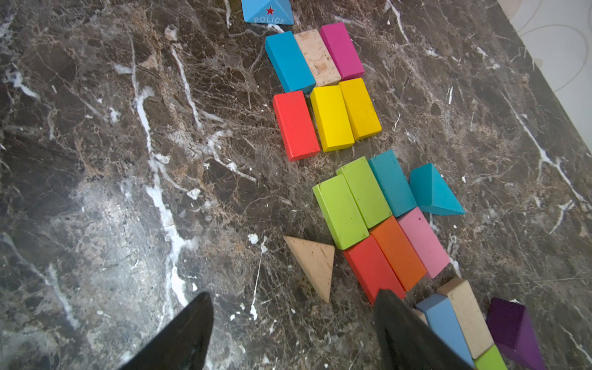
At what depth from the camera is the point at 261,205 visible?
19.2 centimetres

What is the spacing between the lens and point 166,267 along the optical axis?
0.167 metres

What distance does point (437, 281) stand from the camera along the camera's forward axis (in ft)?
0.710

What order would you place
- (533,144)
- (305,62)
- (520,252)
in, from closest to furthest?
(305,62) → (520,252) → (533,144)

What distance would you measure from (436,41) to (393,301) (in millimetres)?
336

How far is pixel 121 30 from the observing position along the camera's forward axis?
0.633 feet

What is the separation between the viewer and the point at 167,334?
0.067m

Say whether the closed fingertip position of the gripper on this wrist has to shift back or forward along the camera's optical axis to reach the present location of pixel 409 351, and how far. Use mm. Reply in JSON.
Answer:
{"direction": "back", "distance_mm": 25}

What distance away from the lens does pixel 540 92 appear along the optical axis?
0.310 m

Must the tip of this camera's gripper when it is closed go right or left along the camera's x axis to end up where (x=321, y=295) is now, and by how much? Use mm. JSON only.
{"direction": "right", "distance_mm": 20}

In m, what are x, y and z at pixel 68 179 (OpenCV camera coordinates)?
(-0.179, -0.003, 0.163)

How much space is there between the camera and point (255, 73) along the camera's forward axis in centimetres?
21.5

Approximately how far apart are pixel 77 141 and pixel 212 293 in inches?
6.32

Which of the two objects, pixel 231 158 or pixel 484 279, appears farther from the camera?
pixel 484 279

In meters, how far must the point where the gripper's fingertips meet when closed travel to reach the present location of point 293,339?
0.110

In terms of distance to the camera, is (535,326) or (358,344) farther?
(535,326)

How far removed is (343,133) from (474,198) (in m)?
0.182

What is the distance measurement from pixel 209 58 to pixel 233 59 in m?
0.023

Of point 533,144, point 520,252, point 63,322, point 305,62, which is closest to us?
point 63,322

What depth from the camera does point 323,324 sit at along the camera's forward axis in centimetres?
18.4

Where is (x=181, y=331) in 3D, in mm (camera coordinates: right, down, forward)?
(-38, 47, 70)

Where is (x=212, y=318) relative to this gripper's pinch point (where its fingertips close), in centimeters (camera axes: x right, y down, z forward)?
(-3.9, 0.9, 0.2)

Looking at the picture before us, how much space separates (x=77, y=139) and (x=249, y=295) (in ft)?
0.609

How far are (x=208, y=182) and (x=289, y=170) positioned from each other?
7.6 centimetres

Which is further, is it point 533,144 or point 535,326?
point 533,144

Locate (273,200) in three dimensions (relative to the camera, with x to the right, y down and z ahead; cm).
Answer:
(-2.0, 1.5, 19.5)

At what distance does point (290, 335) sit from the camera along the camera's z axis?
17.7 centimetres
